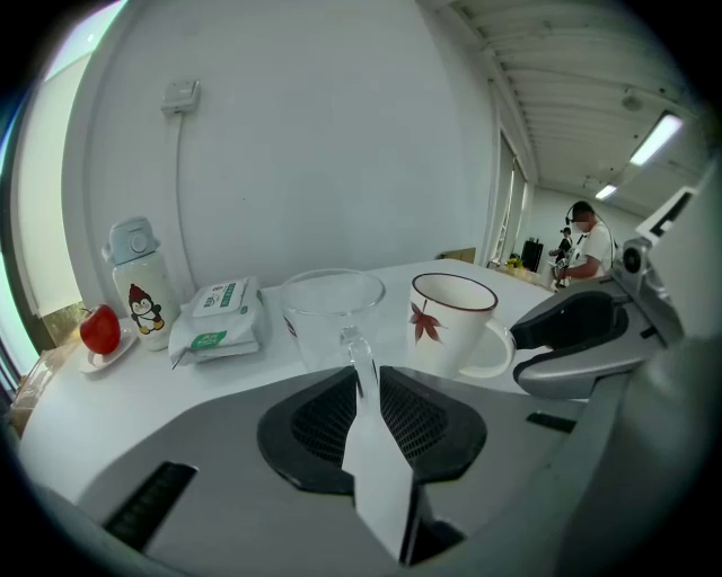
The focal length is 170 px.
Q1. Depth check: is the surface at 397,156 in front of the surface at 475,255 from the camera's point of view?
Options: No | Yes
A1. Yes

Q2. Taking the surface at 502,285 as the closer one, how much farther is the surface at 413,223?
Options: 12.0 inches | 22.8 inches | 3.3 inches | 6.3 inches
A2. 12.0 inches

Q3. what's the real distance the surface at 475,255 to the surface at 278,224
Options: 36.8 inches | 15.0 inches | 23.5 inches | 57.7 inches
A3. 57.7 inches

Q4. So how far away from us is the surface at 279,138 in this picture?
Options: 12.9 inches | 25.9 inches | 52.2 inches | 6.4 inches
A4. 12.9 inches

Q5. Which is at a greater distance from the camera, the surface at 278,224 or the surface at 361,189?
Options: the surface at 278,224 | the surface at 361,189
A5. the surface at 361,189

